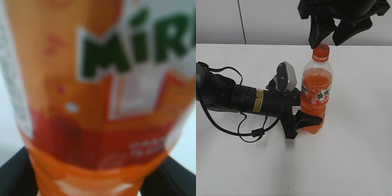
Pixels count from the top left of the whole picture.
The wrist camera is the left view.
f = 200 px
Prompt: does the spot at [9, 127] sit further than 10 inches away from the lens
(Y/N)
Response: N

Prompt: Along the viewing direction, how far away is the spot at [186, 142]? Use inches.
Response: About 7.0 inches

Prompt: If I'm looking through this camera, how far away is the spot at [190, 161]? Use inches.
Response: About 6.6 inches

Prompt: what depth is the spot at [15, 136] at
Use inches.
Response: About 6.7 inches

Prompt: What's the camera depth reading for the spot at [10, 132]? Use inches.
Response: About 6.7 inches

Prompt: Depth reading at the spot at [0, 121]? Use inches.
Response: About 7.1 inches

